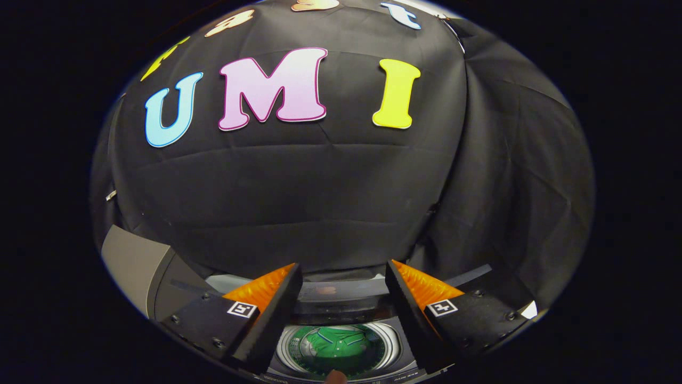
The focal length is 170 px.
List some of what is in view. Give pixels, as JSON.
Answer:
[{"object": "green garment", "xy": [338, 344]}, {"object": "washing machine", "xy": [133, 262]}]

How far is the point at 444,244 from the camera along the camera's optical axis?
780 mm

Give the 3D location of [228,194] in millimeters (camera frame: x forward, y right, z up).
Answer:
(569, -449, 20)

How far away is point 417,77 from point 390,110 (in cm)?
20.5

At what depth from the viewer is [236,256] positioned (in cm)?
78.9

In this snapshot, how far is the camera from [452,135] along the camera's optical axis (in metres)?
0.597

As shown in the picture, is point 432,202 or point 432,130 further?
point 432,202

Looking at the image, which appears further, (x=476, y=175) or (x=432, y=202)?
(x=432, y=202)

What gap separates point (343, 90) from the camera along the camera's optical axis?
0.443 m

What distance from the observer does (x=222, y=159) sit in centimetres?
48.7

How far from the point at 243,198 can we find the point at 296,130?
35.4cm

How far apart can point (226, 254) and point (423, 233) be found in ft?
3.731

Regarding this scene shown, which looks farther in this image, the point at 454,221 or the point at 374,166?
the point at 454,221

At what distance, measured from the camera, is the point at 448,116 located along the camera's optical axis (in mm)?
539

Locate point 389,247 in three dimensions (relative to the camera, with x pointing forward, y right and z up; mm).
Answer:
(966, 262, -321)

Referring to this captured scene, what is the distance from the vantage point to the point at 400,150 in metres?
0.612

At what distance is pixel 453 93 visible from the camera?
474 millimetres

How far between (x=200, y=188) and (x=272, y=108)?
1.477 feet
